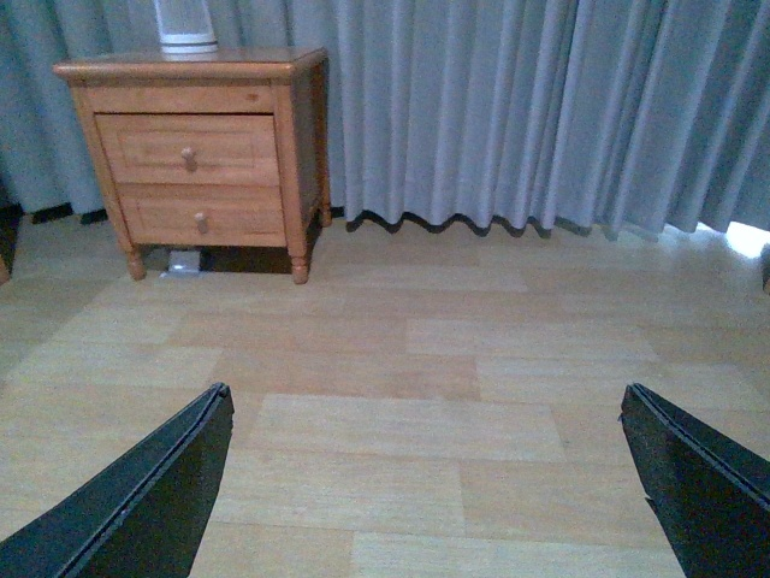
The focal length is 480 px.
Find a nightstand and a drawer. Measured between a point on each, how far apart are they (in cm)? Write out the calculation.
Nightstand: at (207, 143), depth: about 96.1 cm
Drawer: at (175, 149), depth: about 97.1 cm
Difference across the image: about 7.1 cm
Depth difference = 97.1 - 96.1 = 1.0 cm
Total distance = sqrt(difference across the image^2 + depth difference^2) = sqrt(7.1^2 + 1.0^2) = 7.2 cm
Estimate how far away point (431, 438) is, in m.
0.784
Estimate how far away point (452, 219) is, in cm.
153.0
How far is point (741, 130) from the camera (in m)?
1.135
